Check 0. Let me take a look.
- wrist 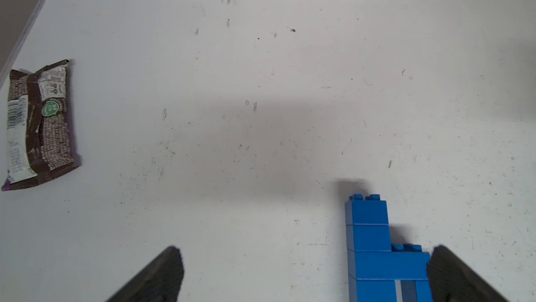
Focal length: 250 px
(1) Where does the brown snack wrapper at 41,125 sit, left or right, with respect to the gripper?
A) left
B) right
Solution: A)
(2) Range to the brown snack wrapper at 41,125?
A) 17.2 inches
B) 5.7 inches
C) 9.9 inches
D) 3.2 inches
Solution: C)
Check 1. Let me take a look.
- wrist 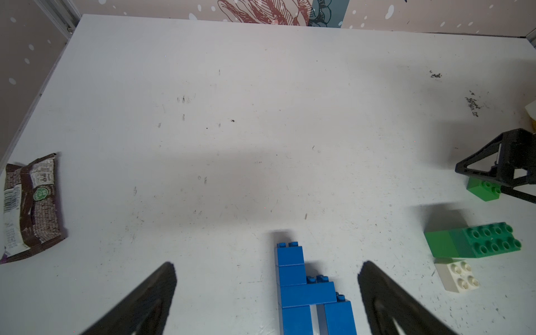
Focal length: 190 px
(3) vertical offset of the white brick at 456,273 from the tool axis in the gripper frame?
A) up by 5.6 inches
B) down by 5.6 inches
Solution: B)
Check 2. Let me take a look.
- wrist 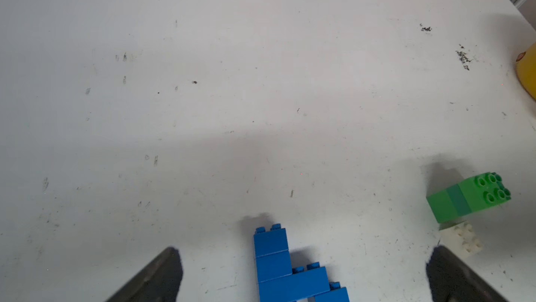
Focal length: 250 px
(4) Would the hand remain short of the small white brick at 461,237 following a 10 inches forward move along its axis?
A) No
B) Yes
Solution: A)
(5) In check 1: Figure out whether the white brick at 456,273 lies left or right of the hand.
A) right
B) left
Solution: A)
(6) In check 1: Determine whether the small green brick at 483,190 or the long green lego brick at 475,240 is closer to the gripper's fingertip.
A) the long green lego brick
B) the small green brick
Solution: A)
